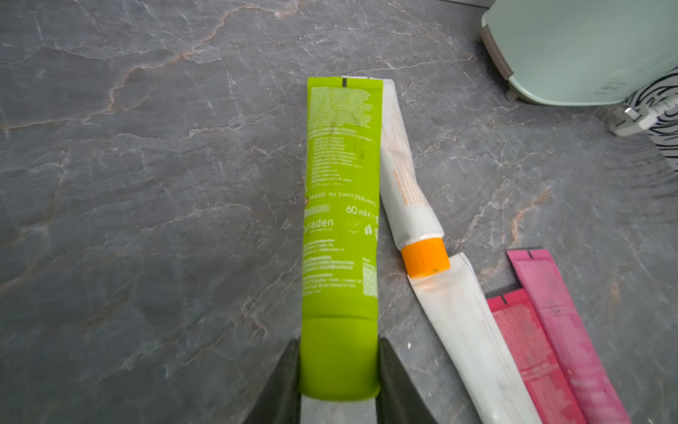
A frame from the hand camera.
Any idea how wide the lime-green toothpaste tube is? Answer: 0.028 meters
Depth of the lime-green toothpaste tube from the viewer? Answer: 0.077 meters
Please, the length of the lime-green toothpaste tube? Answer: 0.112 meters
